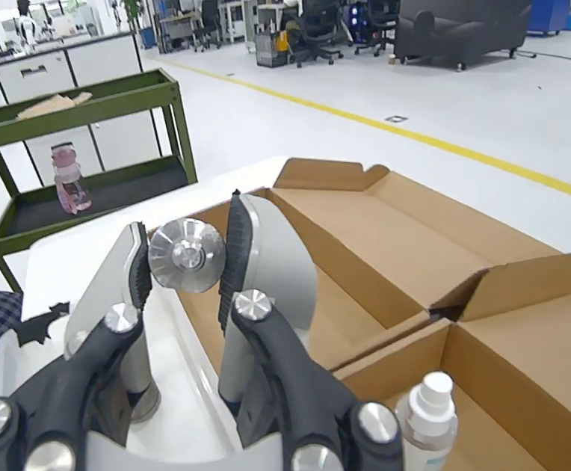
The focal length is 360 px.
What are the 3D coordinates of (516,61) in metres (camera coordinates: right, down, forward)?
(1.869, -1.412, 3.181)

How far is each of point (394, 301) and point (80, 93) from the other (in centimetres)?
110.5

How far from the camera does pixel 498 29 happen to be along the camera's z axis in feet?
9.551

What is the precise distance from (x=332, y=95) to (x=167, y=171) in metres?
2.215

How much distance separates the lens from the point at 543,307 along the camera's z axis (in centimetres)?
41.8

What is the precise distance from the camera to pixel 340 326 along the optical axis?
0.442m

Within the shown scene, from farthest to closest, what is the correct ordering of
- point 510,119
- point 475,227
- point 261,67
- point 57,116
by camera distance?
point 261,67 > point 510,119 > point 57,116 > point 475,227

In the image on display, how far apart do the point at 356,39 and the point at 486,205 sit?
3.427m

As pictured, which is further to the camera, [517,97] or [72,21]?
[72,21]

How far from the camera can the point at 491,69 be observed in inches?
122.42

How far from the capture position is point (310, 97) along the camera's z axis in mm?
3100

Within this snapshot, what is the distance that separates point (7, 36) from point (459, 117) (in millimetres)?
5801

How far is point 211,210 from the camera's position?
0.552 m

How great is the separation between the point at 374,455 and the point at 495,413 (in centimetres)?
34.3

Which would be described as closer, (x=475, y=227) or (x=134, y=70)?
(x=475, y=227)

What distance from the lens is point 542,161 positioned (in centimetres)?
190.0

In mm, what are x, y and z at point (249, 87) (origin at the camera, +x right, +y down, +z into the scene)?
(-379, -1549, 3665)

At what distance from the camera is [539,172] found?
182.5cm

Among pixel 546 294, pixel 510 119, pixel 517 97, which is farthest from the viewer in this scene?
pixel 517 97

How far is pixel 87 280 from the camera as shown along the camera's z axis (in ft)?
1.753

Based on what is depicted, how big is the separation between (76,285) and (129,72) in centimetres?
155.6

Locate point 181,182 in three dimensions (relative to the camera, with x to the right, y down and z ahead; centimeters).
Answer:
(-35.1, -17.9, 115.6)
